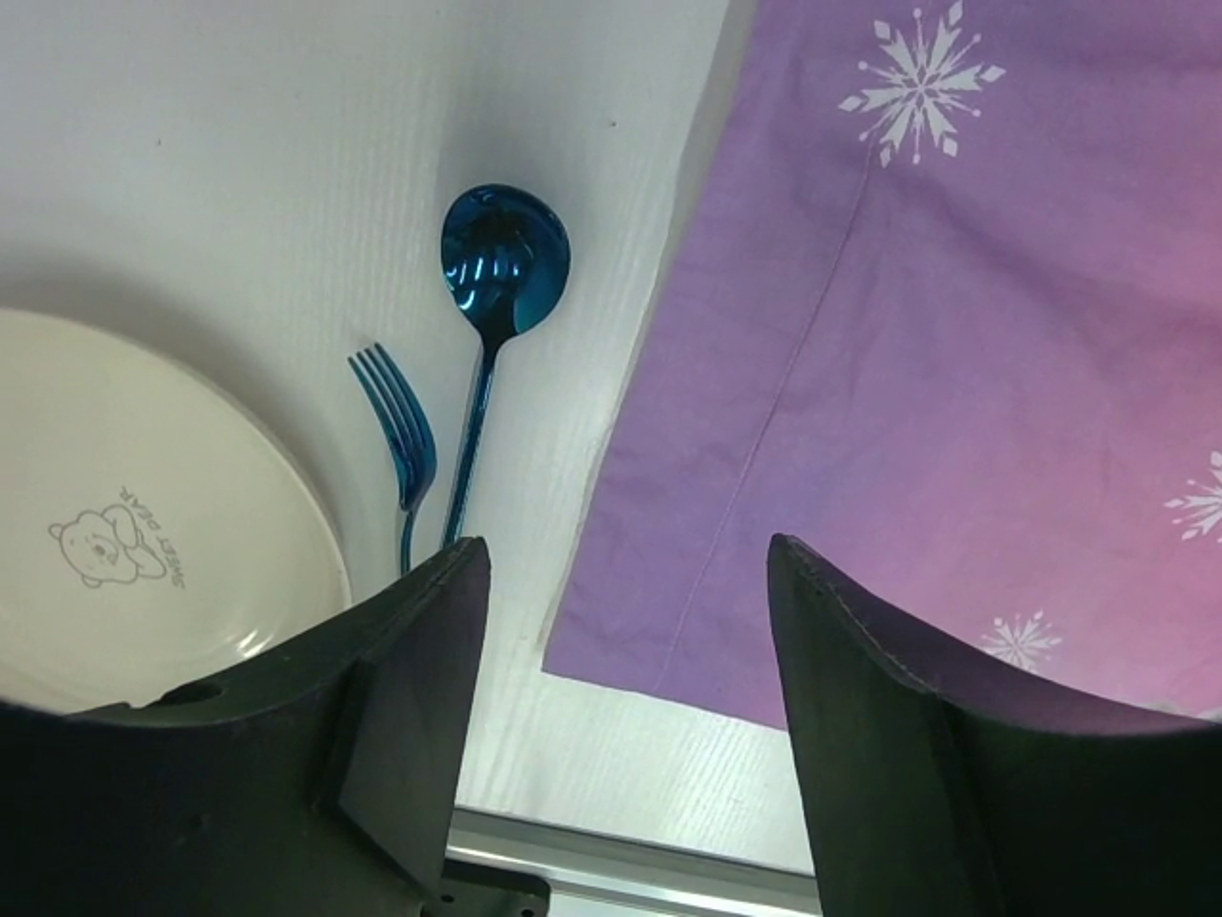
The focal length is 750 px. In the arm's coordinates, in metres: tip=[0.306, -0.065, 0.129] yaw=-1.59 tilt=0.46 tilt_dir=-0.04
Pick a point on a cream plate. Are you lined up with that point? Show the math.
Cream plate: pixel (167, 545)
Spot straight below the gripper: (625, 384)
Offset right in the picture ≈ -0.178 m
Offset up in the picture ≈ -0.063 m
Picture right, in the arm's axes = (cos(yaw), sin(yaw)) = (cos(-1.59), sin(-1.59)) = (-0.019, -1.000)
Picture up, in the arm's axes = (-sin(yaw), cos(yaw)) = (1.000, -0.019)
Move = offset right × picture right + offset up × picture up = -0.178 × (-0.019, -1.000) + (-0.063) × (1.000, -0.019) = (-0.060, 0.179) m
Target = tip + move = (0.306, -0.065) + (-0.060, 0.179) = (0.246, 0.114) m
Length of the move = √((-0.060)² + 0.179²) = 0.189 m
Lined up (within 0.02 m)? 0.189 ≥ 0.02, so no
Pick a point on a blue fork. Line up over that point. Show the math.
Blue fork: pixel (401, 415)
Spot straight below the gripper: (625, 384)
Offset right in the picture ≈ -0.079 m
Offset up in the picture ≈ -0.011 m
Picture right, in the arm's axes = (cos(yaw), sin(yaw)) = (cos(-1.59), sin(-1.59)) = (-0.019, -1.000)
Picture up, in the arm's axes = (-sin(yaw), cos(yaw)) = (1.000, -0.019)
Move = offset right × picture right + offset up × picture up = -0.079 × (-0.019, -1.000) + (-0.011) × (1.000, -0.019) = (-0.009, 0.079) m
Target = tip + move = (0.306, -0.065) + (-0.009, 0.079) = (0.297, 0.014) m
Length of the move = √((-0.009)² + 0.079²) = 0.080 m
Lined up before moving (within 0.02 m)? 0.080 ≥ 0.02, so no
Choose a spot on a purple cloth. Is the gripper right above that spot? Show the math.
Purple cloth: pixel (930, 358)
Spot straight below the gripper: (625, 384)
Offset right in the picture ≈ 0.100 m
Offset up in the picture ≈ 0.009 m
Picture right, in the arm's axes = (cos(yaw), sin(yaw)) = (cos(-1.59), sin(-1.59)) = (-0.019, -1.000)
Picture up, in the arm's axes = (-sin(yaw), cos(yaw)) = (1.000, -0.019)
Move = offset right × picture right + offset up × picture up = 0.100 × (-0.019, -1.000) + 0.009 × (1.000, -0.019) = (0.007, -0.100) m
Target = tip + move = (0.306, -0.065) + (0.007, -0.100) = (0.313, -0.165) m
Length of the move = √(0.007² + (-0.100)²) = 0.100 m
Lined up (within 0.02 m)? 0.100 ≥ 0.02, so no
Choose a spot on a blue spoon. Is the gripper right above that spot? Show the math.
Blue spoon: pixel (506, 256)
Spot straight below the gripper: (625, 384)
Offset right in the picture ≈ -0.034 m
Offset up in the picture ≈ 0.046 m
Picture right, in the arm's axes = (cos(yaw), sin(yaw)) = (cos(-1.59), sin(-1.59)) = (-0.019, -1.000)
Picture up, in the arm's axes = (-sin(yaw), cos(yaw)) = (1.000, -0.019)
Move = offset right × picture right + offset up × picture up = -0.034 × (-0.019, -1.000) + 0.046 × (1.000, -0.019) = (0.047, 0.033) m
Target = tip + move = (0.306, -0.065) + (0.047, 0.033) = (0.353, -0.032) m
Length of the move = √(0.047² + 0.033²) = 0.057 m
Lined up (within 0.02 m)? 0.057 ≥ 0.02, so no
